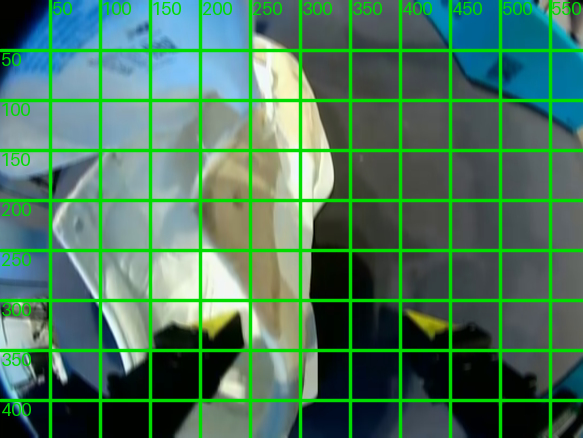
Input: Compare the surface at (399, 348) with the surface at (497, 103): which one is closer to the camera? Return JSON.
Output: {"estimate": "surface at (399, 348)"}
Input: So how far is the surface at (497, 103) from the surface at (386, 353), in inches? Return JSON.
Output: {"estimate_in": 11.7}
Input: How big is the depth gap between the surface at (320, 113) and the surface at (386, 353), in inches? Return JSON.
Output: {"estimate_in": 1.8}
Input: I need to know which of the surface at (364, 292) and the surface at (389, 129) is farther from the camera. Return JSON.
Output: {"estimate": "surface at (389, 129)"}
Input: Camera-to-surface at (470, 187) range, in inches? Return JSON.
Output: {"estimate_in": 5.7}
